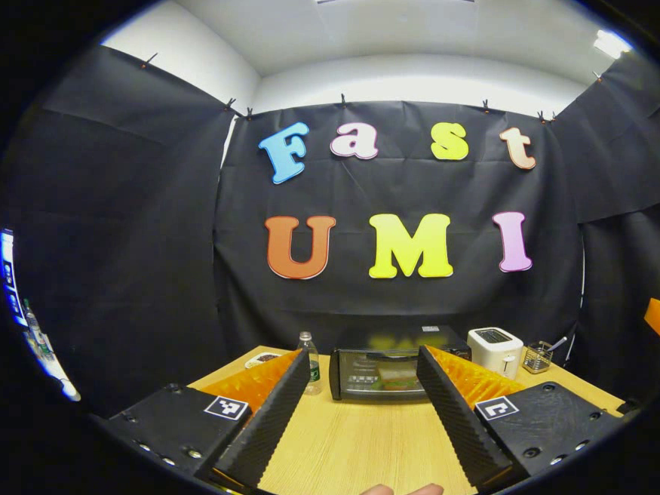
<question>nearer the camera? point (177, 152) or the electric oven @ (382, 373)
1) the electric oven @ (382, 373)
2) point (177, 152)</question>
<answer>1</answer>
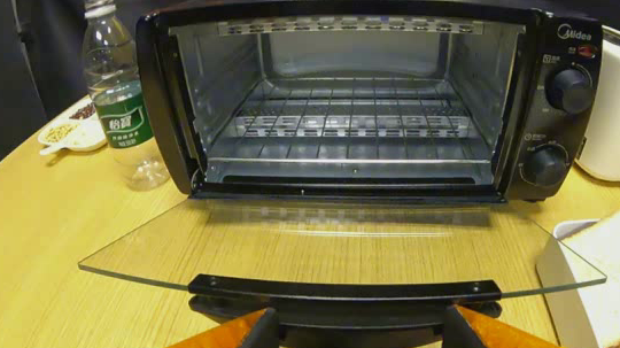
<question>nearer the camera? the white dish @ (572, 302) or point (587, 187)
1) point (587, 187)
2) the white dish @ (572, 302)</question>
<answer>2</answer>
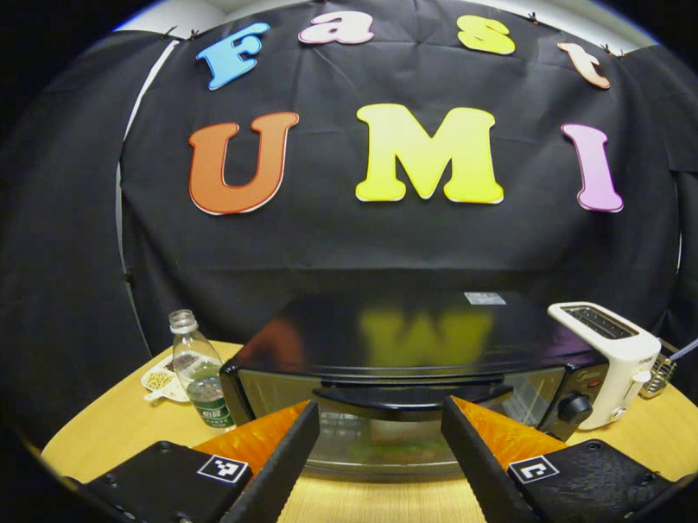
<question>nearer the camera? point (372, 149) or the electric oven @ (406, 359)
1) point (372, 149)
2) the electric oven @ (406, 359)</question>
<answer>2</answer>
